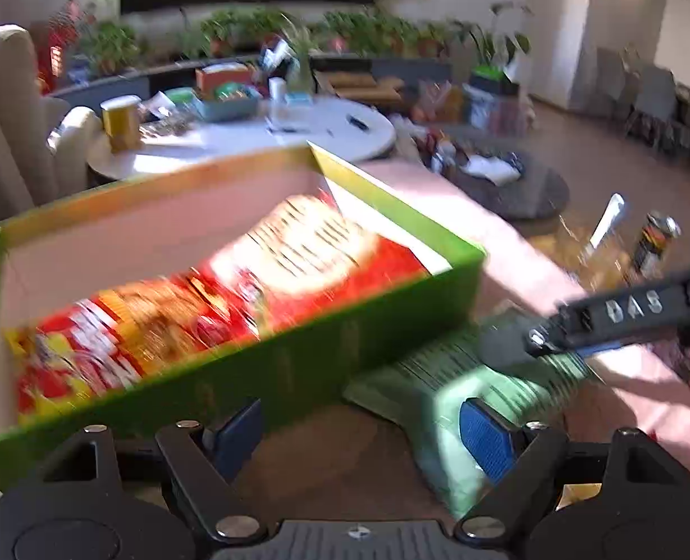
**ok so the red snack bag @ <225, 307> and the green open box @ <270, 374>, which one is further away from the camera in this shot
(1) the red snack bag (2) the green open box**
(1)

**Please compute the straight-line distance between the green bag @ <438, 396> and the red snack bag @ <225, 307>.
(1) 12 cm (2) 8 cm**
(1)

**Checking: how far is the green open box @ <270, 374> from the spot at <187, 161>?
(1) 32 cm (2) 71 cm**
(2)

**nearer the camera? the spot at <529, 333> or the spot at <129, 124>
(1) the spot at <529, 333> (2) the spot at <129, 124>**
(1)

